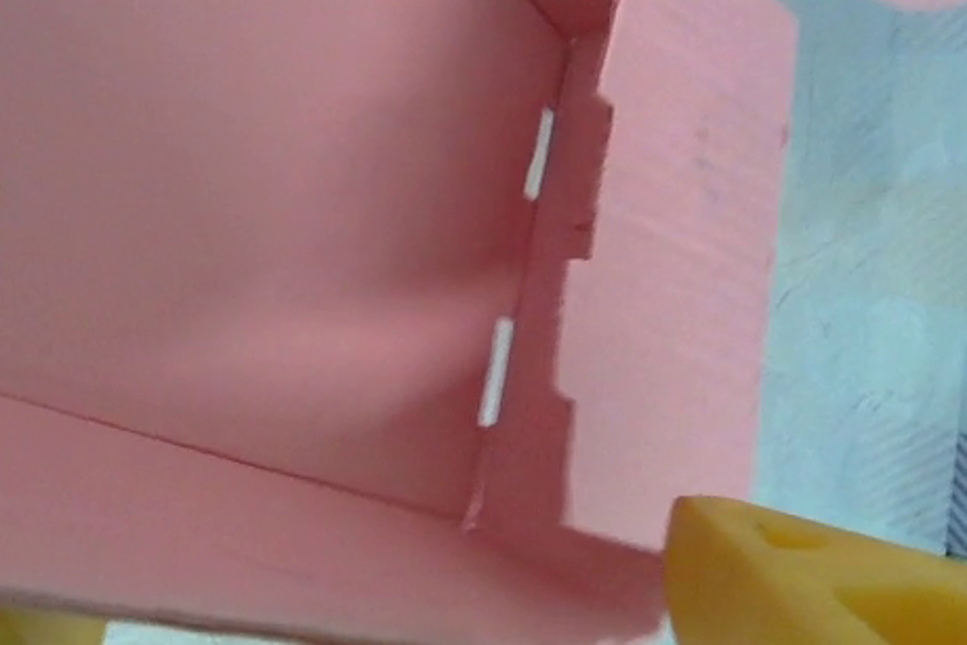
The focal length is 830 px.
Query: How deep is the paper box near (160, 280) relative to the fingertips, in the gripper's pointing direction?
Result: About 3.2 cm.
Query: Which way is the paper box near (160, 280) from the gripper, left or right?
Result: Confirmed: left.
